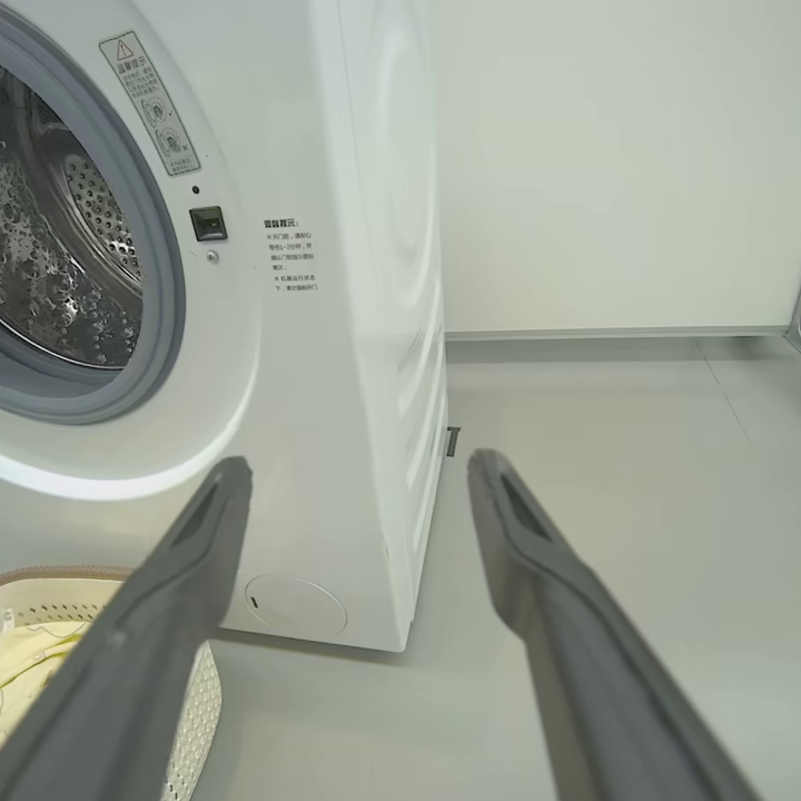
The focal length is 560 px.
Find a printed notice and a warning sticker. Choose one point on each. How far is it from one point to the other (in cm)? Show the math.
Printed notice: pixel (290, 240), depth ≈ 33.6 cm
Warning sticker: pixel (122, 51), depth ≈ 31.2 cm
Gap in the image plane ≈ 13.8 cm
Depth gap = 33.6 − 31.2 = 2.4 cm
Distance = √(gap in the image plane² + depth gap²) = √(13.8² + 2.4²) = 14.0 cm
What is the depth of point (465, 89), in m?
0.809
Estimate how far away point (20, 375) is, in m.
0.510
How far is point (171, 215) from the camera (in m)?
0.364
